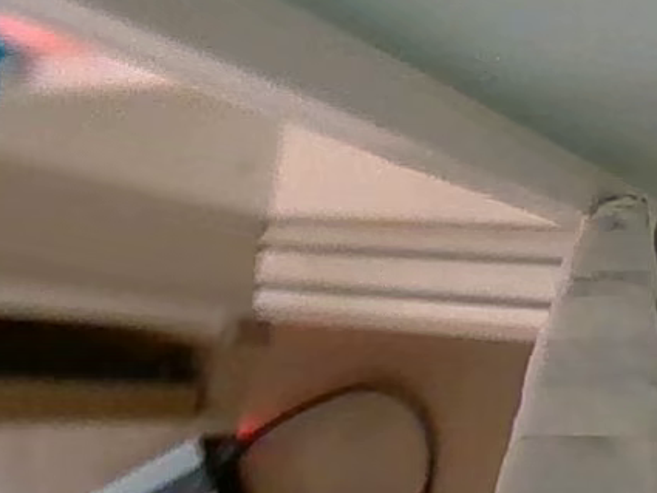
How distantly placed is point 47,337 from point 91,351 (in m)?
0.056

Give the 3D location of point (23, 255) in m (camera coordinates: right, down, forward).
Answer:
(-0.249, 0.010, 0.921)

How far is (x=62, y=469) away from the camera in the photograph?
140.7 centimetres

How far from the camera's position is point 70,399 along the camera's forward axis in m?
1.113

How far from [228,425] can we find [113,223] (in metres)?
0.358

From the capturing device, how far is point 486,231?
0.980 m

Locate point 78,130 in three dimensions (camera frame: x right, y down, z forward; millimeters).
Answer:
(-207, -98, 933)

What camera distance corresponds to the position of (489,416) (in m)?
1.031

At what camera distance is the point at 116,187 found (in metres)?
0.984

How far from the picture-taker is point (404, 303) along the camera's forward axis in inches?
40.68

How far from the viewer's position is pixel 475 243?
38.96 inches

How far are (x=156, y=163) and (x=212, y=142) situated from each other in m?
0.074

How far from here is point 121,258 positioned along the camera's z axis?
3.285ft

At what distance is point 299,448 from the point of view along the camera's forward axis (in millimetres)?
1169

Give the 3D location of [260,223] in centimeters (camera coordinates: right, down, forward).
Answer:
(-6.7, -2.4, 113.8)
